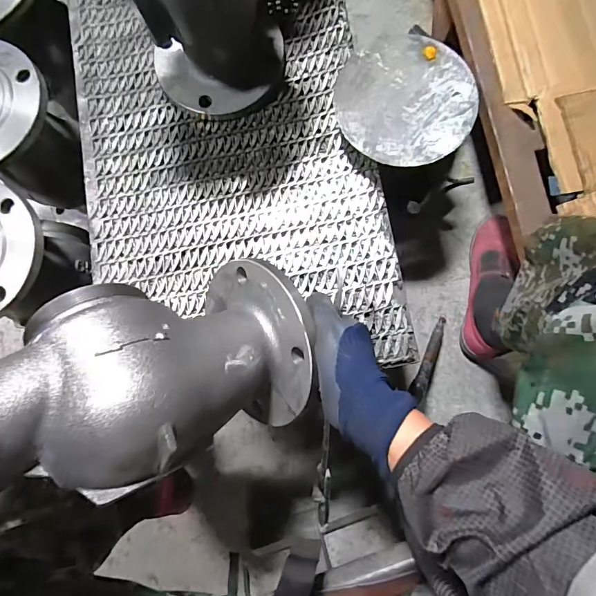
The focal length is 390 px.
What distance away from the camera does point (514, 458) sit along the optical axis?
255 mm

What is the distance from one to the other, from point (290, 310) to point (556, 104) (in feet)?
1.63

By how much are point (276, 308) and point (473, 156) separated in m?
0.54

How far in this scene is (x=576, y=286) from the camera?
32.7 cm

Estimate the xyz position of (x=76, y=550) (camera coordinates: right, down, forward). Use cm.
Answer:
(-21.5, 24.4, 37.9)

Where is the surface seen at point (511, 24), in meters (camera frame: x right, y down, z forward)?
(0.310, -0.397, 0.567)

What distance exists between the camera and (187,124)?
0.53 meters

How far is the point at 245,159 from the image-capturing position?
0.52 m

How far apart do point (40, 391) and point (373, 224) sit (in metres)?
0.38

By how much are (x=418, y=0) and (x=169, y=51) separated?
1.656ft

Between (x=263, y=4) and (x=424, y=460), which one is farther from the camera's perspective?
(x=263, y=4)

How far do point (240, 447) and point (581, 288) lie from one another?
21.59 inches

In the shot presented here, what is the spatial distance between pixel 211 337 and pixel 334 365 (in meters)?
0.11

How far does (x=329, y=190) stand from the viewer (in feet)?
1.66

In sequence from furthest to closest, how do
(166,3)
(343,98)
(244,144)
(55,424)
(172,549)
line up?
(172,549) > (244,144) > (343,98) > (166,3) > (55,424)

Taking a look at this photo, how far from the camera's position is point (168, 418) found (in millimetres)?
266

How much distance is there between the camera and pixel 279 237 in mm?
502

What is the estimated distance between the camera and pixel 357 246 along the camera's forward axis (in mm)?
490

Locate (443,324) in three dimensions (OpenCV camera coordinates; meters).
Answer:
(0.249, 0.045, 0.668)

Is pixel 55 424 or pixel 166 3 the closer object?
pixel 55 424

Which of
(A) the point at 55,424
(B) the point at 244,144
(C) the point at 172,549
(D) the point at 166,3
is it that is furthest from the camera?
(C) the point at 172,549

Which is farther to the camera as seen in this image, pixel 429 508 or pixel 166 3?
pixel 166 3

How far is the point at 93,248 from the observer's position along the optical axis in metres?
0.52
